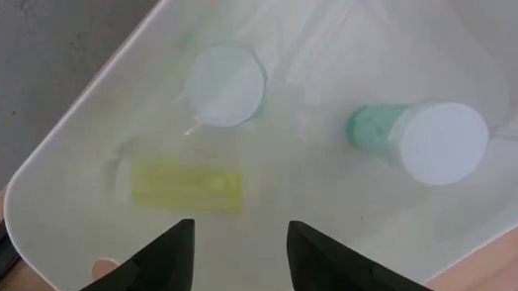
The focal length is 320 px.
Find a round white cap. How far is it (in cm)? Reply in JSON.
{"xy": [442, 140], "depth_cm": 10.1}
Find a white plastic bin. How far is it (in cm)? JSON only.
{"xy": [352, 53], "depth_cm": 15.5}
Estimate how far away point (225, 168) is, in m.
0.178
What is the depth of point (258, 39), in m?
0.158
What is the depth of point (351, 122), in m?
0.159
